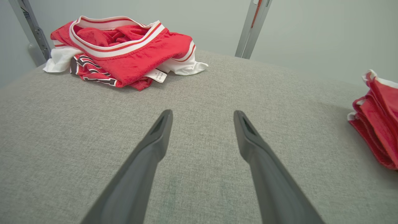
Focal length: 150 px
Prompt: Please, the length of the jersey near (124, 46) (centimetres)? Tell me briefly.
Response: Maybe 28.3 cm.

